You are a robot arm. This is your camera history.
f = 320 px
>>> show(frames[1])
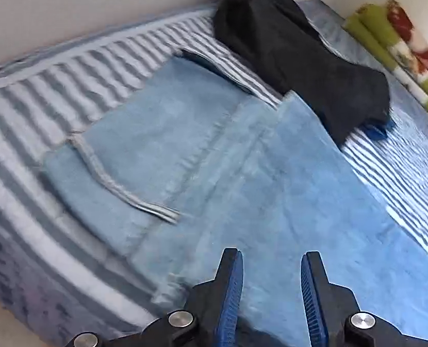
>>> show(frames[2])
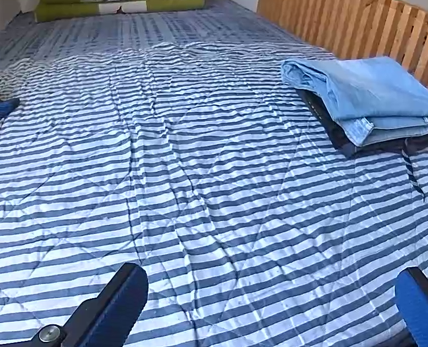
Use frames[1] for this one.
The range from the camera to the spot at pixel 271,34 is 448 millimeters.
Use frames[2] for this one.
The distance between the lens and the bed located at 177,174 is 430 millimeters.
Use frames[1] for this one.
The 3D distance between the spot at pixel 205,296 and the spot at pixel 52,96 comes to 226 millimeters.
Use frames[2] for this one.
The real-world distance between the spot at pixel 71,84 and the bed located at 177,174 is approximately 416 millimeters.
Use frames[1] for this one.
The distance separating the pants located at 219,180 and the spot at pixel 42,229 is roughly 129 millimeters.
